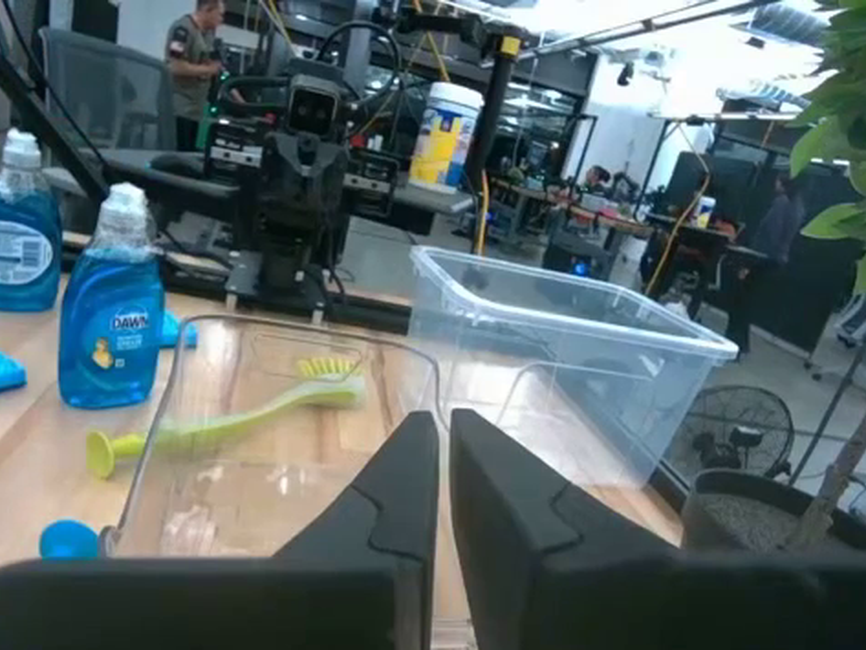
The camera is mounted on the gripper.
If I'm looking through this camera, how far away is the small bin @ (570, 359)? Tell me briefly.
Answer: Somewhere near 449 millimeters.
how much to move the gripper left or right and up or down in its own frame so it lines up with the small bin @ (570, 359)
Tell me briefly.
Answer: Move 127 millimeters to the right and 122 millimeters down.
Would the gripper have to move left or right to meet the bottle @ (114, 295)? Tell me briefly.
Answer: Left, judging by the image.
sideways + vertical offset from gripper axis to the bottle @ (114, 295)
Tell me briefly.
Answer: It's 206 millimeters to the left and 67 millimeters down.
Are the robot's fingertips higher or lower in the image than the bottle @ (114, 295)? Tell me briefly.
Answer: The robot's fingertips are lower in the image.
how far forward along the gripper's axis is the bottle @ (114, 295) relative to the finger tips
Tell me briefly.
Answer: About 306 millimeters along the axis.
